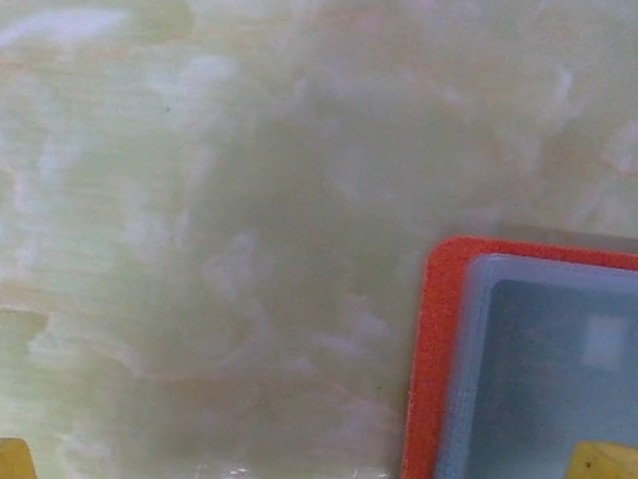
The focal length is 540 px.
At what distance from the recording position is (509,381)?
0.118m

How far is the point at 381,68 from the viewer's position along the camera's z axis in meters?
0.120

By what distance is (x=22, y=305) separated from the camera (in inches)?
4.37

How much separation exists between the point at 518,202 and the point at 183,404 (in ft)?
0.286

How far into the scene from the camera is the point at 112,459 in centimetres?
11.3

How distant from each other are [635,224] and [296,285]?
7.9cm

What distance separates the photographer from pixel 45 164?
112 mm

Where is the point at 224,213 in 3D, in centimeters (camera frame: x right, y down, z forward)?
(-2.1, -0.6, 11.6)

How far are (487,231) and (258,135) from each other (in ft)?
0.181

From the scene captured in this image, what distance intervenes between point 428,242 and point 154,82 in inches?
2.72

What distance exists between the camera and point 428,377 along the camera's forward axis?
0.120 meters

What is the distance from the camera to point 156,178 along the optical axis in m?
0.114

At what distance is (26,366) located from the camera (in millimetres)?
111

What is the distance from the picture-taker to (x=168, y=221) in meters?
0.115

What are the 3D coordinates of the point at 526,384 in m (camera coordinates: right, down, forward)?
(0.045, 0.032, 0.117)

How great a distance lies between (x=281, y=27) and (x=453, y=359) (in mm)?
82

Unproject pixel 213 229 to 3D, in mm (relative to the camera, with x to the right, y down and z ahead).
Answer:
(-23, -2, 116)

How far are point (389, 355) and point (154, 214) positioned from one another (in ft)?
0.197
